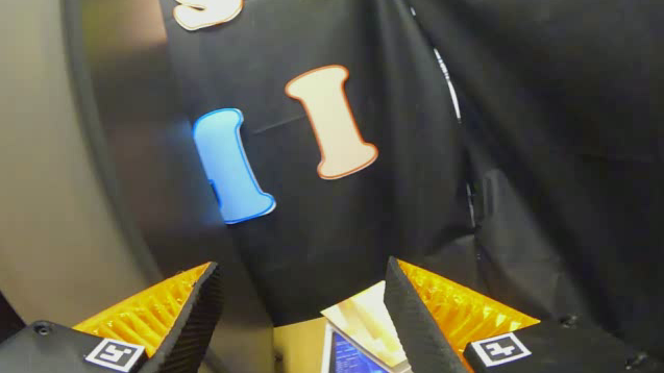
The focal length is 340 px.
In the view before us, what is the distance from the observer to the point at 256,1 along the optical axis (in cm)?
74.1

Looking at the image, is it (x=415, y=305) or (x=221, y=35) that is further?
(x=221, y=35)

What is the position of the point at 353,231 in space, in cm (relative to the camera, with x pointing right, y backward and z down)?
(5.7, -85.2, 13.4)

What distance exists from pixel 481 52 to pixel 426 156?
33.9 cm

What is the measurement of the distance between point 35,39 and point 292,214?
0.676 meters

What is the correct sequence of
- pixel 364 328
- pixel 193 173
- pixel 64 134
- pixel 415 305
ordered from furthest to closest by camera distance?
pixel 364 328 → pixel 193 173 → pixel 64 134 → pixel 415 305

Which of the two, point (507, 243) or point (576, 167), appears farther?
point (507, 243)

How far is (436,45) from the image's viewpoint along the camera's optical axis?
76.6 centimetres

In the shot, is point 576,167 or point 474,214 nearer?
point 576,167

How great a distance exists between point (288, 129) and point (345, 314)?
0.489m

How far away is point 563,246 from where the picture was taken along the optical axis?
617mm

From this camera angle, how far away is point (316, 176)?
80.4 cm

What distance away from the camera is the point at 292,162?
2.567ft

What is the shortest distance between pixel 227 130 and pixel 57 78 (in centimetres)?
50.3

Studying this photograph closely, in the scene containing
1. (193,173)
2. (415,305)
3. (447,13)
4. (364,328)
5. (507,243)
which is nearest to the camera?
(415,305)

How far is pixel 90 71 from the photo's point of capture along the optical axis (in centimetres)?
22.1

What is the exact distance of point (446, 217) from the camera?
869 millimetres

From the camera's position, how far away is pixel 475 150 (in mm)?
817

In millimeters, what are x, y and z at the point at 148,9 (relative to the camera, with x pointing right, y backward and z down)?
(-305, -417, -323)

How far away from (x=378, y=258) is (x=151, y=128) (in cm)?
70.2

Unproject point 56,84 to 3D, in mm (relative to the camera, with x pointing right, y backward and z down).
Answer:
(-232, -197, -86)

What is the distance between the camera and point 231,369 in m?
0.344

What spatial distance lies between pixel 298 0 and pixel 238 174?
22.02 inches
